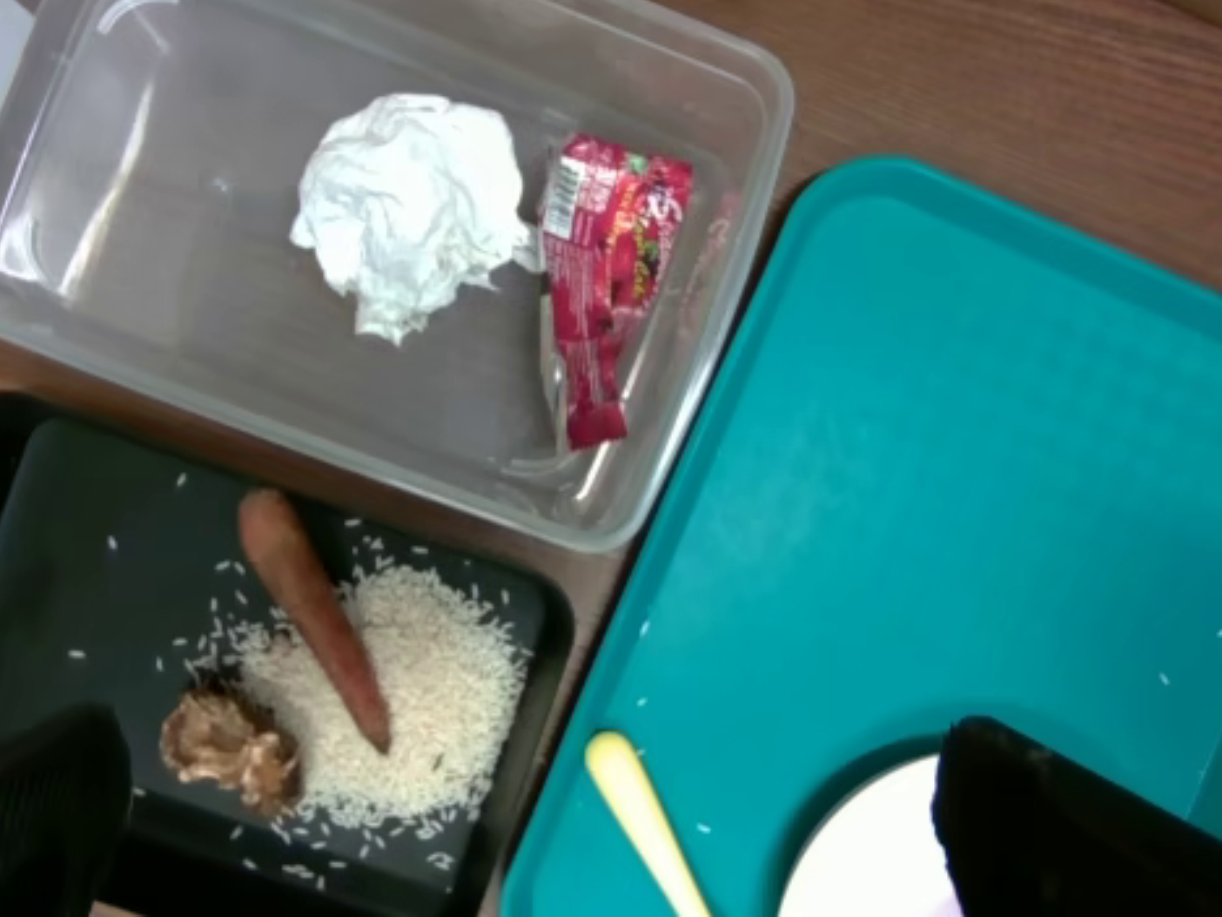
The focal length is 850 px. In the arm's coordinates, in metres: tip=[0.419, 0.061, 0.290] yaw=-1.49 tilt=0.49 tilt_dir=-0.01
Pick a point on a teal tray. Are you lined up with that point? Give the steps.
Teal tray: at (1011, 515)
Going straight down, the gripper lands at: (503, 542)
Error right in the picture ≈ 0.239 m
Error up in the picture ≈ 0.014 m
Picture right, in the arm's axes = (cos(yaw), sin(yaw)) = (cos(-1.49), sin(-1.49)) = (0.081, -0.997)
Picture up, in the arm's axes = (-sin(yaw), cos(yaw)) = (0.997, 0.081)
Move = error right × picture right + error up × picture up = 0.239 × (0.081, -0.997) + 0.014 × (0.997, 0.081) = (0.033, -0.237) m
Target = tip + move = (0.419, 0.061) + (0.033, -0.237) = (0.452, -0.176) m
Length of the move = √(0.033² + (-0.237)²) = 0.239 m
Lined up (within 0.02 m)? 0.239 ≥ 0.02, so no
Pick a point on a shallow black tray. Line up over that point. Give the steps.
Shallow black tray: at (71, 547)
Going straight down, the gripper lands at: (503, 542)
Error right in the picture ≈ -0.195 m
Error up in the picture ≈ -0.004 m
Picture right, in the arm's axes = (cos(yaw), sin(yaw)) = (cos(-1.49), sin(-1.49)) = (0.081, -0.997)
Picture up, in the arm's axes = (-sin(yaw), cos(yaw)) = (0.997, 0.081)
Move = error right × picture right + error up × picture up = -0.195 × (0.081, -0.997) + (-0.004) × (0.997, 0.081) = (-0.020, 0.194) m
Target = tip + move = (0.419, 0.061) + (-0.020, 0.194) = (0.399, 0.255) m
Length of the move = √((-0.020)² + 0.194²) = 0.195 m
Lined up already (within 0.02 m)? 0.195 ≥ 0.02, so no
